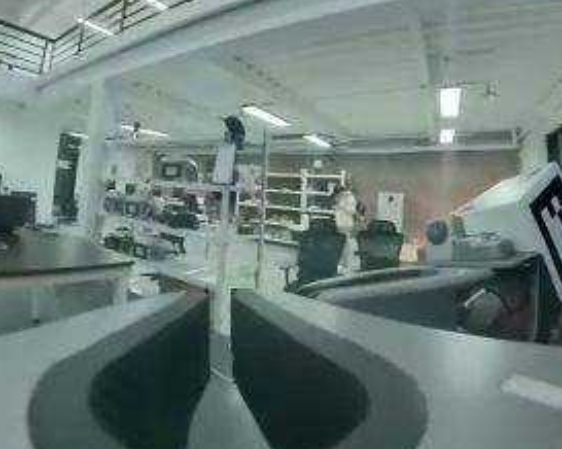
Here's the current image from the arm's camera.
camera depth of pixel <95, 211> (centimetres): 328.4
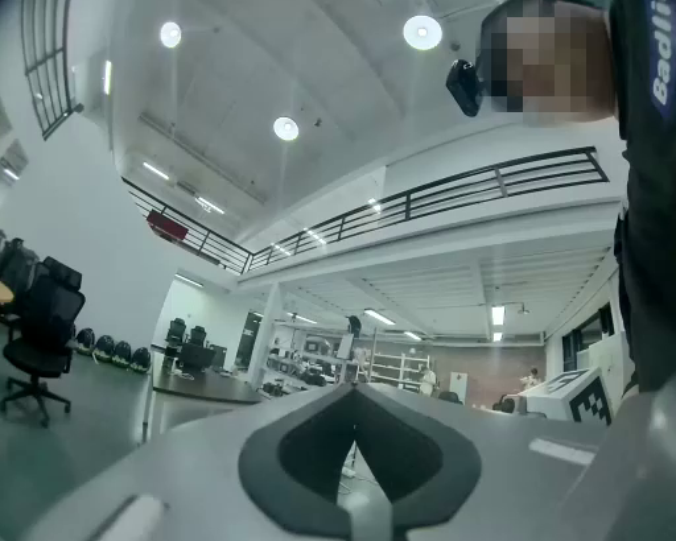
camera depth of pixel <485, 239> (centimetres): 161.8
